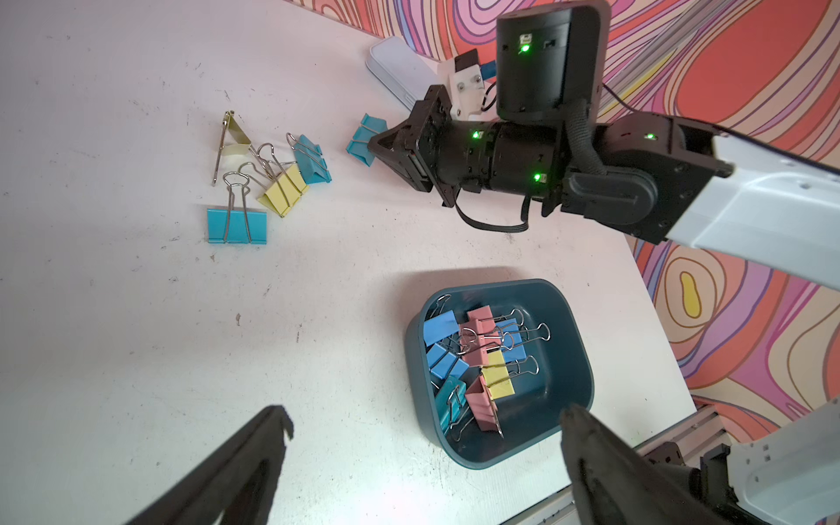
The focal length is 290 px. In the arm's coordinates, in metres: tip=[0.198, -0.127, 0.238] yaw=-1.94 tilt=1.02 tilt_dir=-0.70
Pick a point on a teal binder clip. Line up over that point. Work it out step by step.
Teal binder clip: pixel (372, 123)
Where the gripper would land: (309, 419)
Gap right in the picture ~ 0.027 m
Gap up in the picture ~ 0.370 m
Picture right, in the arm's axes = (cos(yaw), sin(yaw)) = (cos(-1.94), sin(-1.94)) = (-0.361, -0.933)
Picture up, in the arm's axes = (-sin(yaw), cos(yaw)) = (0.933, -0.361)
Move = gap right * picture right + gap up * picture up = 0.027 * (-0.361, -0.933) + 0.370 * (0.933, -0.361) = (0.335, -0.159) m
Target = tip + move = (0.198, -0.127) + (0.335, -0.159) = (0.533, -0.286) m
Distance to move = sqrt(0.335**2 + (-0.159)**2) = 0.371 m
Lined up before moving (within 0.02 m)? 0.371 >= 0.02, so no
